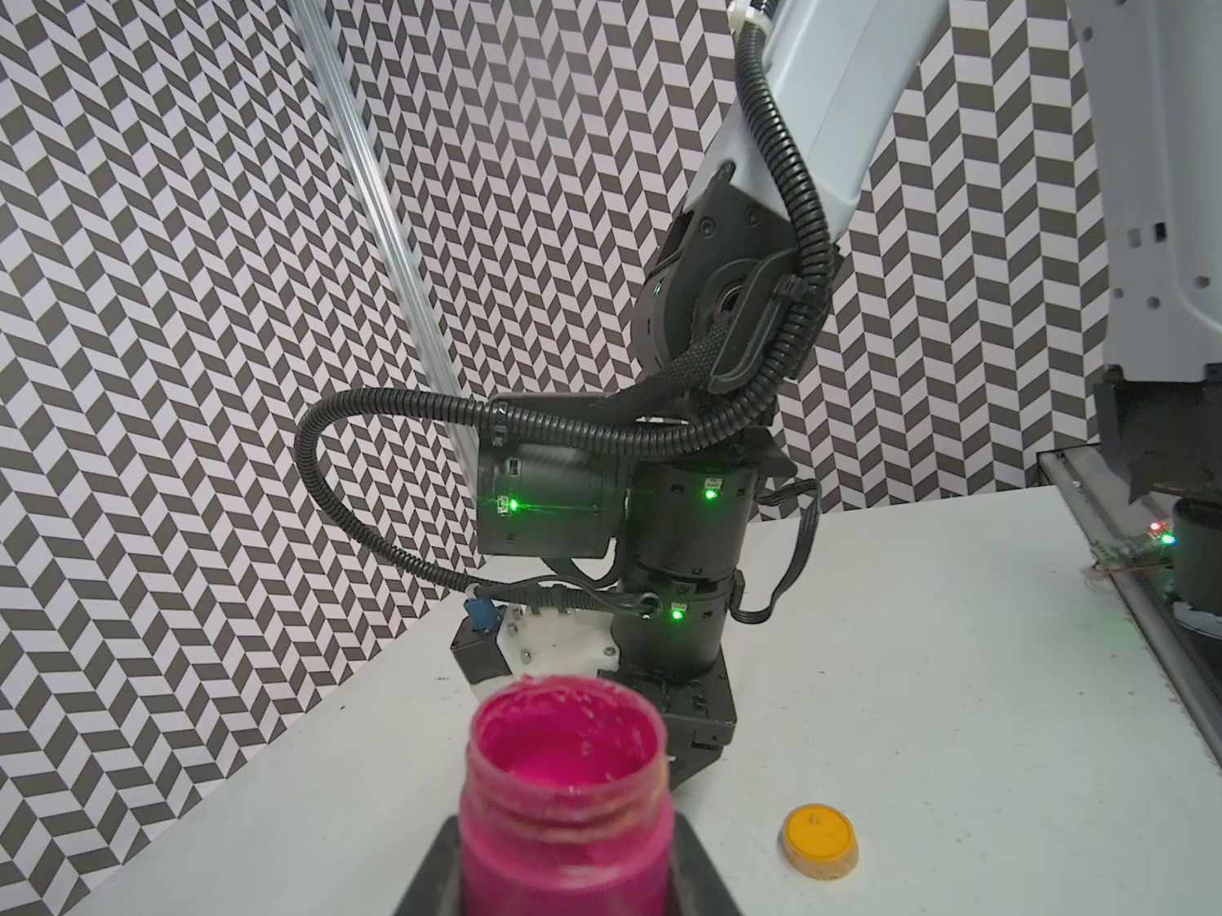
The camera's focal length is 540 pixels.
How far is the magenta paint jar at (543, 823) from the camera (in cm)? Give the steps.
Real span ≈ 2.8 cm
Endpoints: (459, 823), (673, 823)
Span in the image = 673 - 459 = 214 px
Depth = focal length * real span / span in the image = 540 * 2.8 / 214 = 7.1 cm
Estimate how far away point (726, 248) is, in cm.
21.2
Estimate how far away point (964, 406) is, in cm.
56.9
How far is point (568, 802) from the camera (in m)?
0.07
